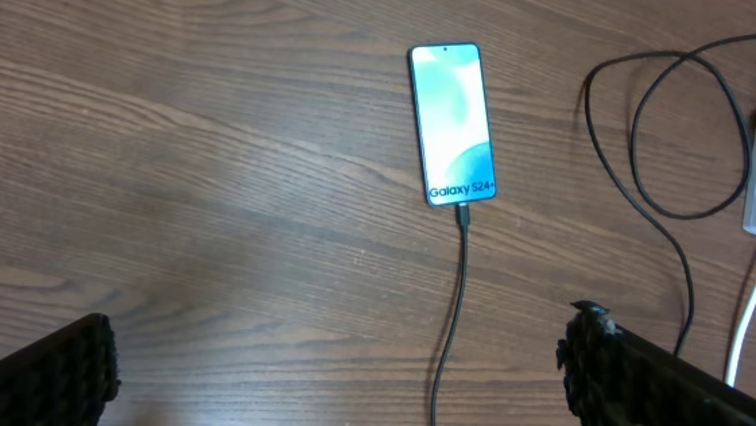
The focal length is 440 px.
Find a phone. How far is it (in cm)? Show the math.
Pixel: (448, 77)
Edge pixels: (443, 44), (463, 203)
Size in the image = √((463 - 443)² + (203 - 44)²) = 160 px
True size ≈ 15.7 cm
Distance from the camera = focal length · true size / size in the image = 440 · 15.7 / 160 = 43.2 cm
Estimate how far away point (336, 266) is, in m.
0.41
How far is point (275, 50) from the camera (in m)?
0.40
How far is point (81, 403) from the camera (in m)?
0.09
